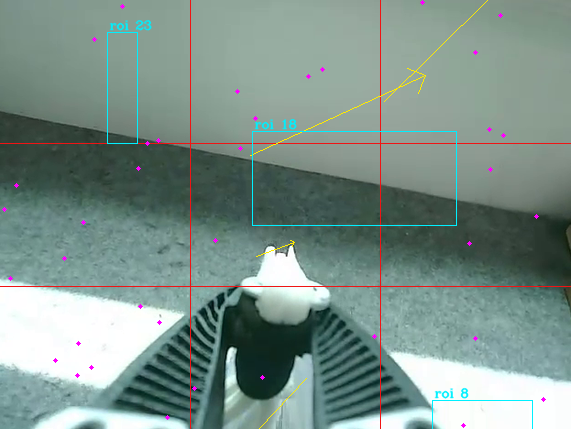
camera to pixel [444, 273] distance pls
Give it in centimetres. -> 42.5 centimeters
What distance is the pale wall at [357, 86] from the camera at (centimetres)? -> 38.7 centimeters
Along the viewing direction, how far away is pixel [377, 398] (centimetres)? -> 8.1 centimeters
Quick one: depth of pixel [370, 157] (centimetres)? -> 45.5 centimeters
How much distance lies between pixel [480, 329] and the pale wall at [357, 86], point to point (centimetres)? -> 25.9 centimeters
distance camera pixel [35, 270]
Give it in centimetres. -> 38.0 centimeters
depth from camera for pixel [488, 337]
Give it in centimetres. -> 38.8 centimeters
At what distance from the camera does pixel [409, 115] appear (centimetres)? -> 40.3 centimeters
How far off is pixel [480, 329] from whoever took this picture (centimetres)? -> 39.2 centimeters
